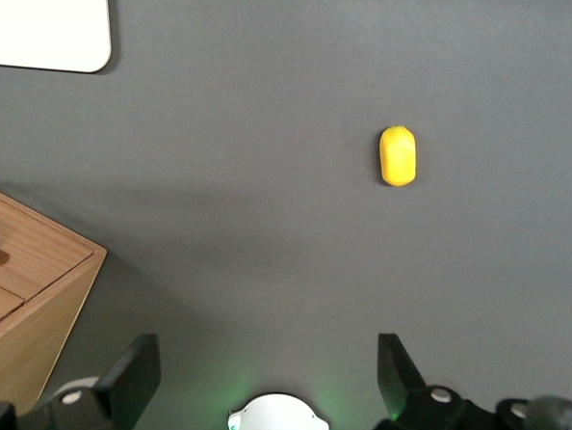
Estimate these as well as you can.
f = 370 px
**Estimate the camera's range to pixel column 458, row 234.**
56.2 cm

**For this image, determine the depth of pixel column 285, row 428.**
62.9 cm

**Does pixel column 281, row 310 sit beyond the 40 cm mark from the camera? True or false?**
true

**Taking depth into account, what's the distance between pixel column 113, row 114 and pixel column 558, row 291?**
73.4 cm

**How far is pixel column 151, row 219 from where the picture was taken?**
57.6 cm

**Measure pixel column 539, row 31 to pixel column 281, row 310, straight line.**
53.7 cm

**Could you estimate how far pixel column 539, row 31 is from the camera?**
46.7 cm

